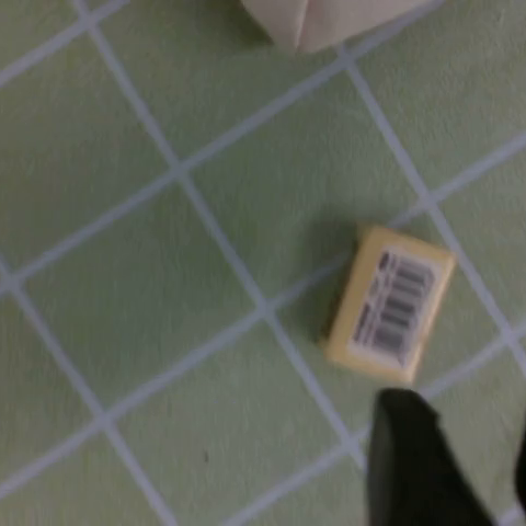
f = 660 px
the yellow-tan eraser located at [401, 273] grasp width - 23 millimeters
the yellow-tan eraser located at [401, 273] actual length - 35 millimeters
